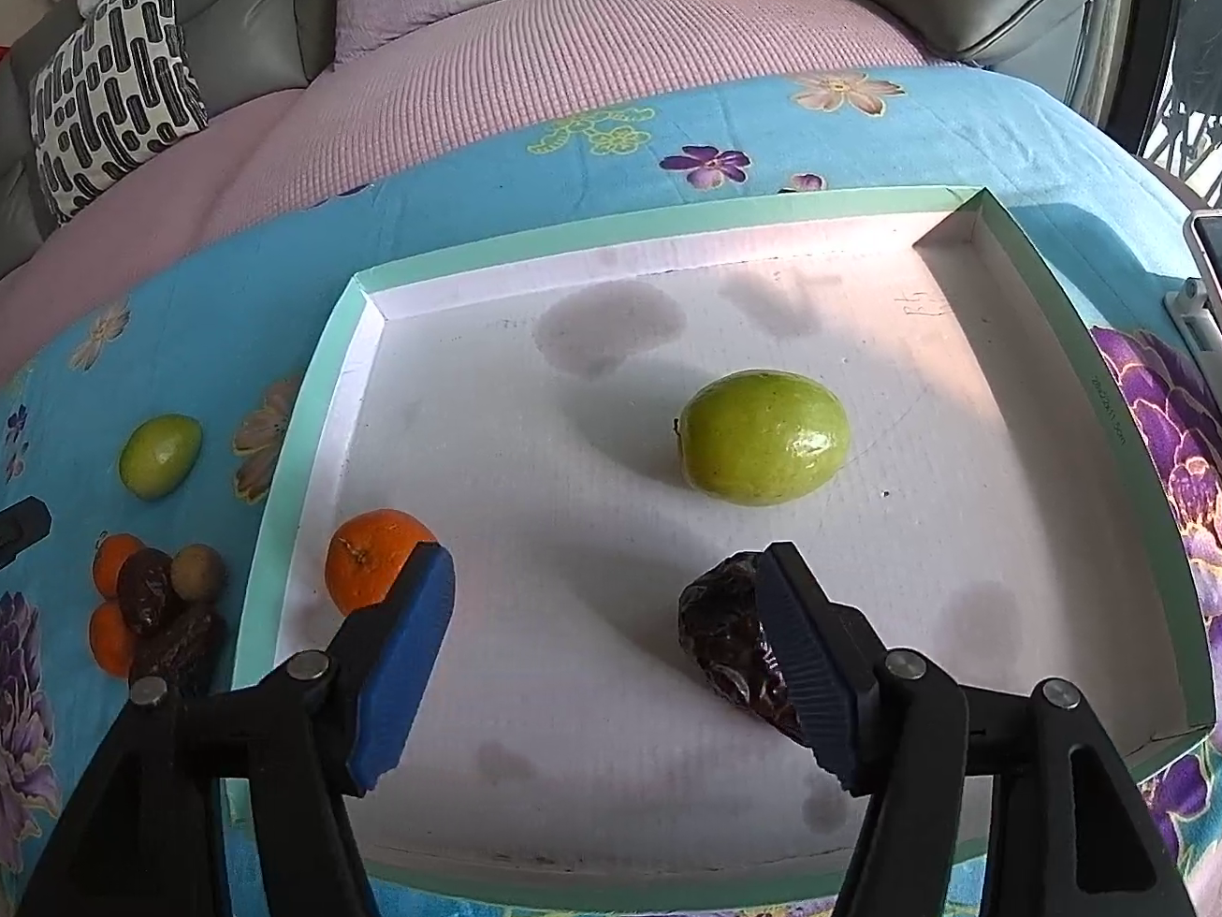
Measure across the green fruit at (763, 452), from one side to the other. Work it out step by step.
Actual size ~ 3.7 cm
Edge pixels: (763, 371), (763, 504)
Apparent size = 504 - 371 = 133 px
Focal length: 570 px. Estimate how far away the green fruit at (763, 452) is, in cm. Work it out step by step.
Depth = focal length * actual size / apparent size = 570 * 3.7 / 133 = 15.9 cm
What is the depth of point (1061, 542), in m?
0.138
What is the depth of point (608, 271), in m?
0.242
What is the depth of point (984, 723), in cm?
6.2
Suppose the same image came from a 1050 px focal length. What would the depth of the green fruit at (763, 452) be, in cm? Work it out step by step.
Depth = focal length * actual size / apparent size = 1050 * 3.7 / 133 = 29.2 cm
